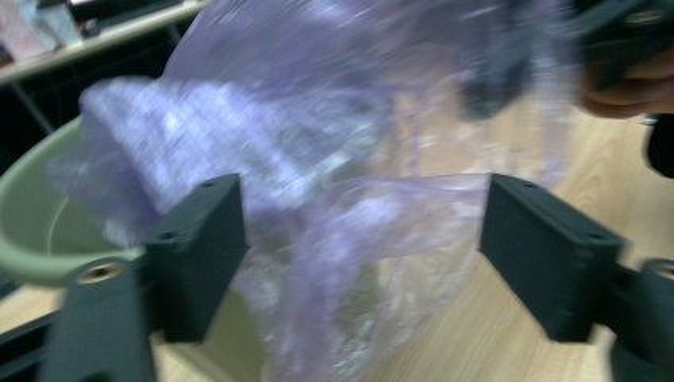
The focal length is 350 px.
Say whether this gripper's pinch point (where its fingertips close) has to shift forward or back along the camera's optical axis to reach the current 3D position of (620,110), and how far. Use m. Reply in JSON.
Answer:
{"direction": "forward", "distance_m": 0.081}

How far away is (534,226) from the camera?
0.247 feet

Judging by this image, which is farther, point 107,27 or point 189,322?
point 107,27

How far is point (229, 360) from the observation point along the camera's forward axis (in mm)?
177

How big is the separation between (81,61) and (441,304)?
2070mm

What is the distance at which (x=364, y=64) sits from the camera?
11.7 cm

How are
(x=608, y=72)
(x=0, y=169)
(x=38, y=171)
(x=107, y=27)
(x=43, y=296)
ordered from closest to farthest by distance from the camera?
(x=608, y=72) → (x=38, y=171) → (x=43, y=296) → (x=0, y=169) → (x=107, y=27)

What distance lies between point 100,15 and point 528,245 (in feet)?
6.844

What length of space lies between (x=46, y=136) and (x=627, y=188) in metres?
1.983

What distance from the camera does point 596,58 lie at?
0.472 feet

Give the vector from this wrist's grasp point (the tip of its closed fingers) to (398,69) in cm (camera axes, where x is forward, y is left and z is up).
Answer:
(0.4, -1.1, 4.9)

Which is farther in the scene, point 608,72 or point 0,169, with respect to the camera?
point 0,169

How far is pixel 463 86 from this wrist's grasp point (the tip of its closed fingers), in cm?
5.7

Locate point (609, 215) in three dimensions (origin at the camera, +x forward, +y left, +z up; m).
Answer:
(0.330, -0.263, -0.024)

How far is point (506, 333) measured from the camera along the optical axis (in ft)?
0.864

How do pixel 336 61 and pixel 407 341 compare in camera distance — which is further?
pixel 407 341

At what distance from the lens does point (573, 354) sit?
24.4 centimetres

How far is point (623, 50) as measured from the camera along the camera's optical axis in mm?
141

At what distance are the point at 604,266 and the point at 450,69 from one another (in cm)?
8.1

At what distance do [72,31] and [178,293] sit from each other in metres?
1.603

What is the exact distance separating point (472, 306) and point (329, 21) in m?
0.255

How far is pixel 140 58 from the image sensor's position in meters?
1.878

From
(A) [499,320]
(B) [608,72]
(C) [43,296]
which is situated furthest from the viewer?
(C) [43,296]

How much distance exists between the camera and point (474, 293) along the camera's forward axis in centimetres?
29.4

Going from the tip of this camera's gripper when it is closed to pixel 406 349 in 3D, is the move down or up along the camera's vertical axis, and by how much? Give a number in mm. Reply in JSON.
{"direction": "down", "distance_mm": 116}

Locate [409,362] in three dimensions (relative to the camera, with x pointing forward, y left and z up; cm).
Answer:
(26.1, -5.5, -13.0)

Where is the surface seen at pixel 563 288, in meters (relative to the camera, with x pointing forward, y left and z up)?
(0.068, -0.045, -0.019)
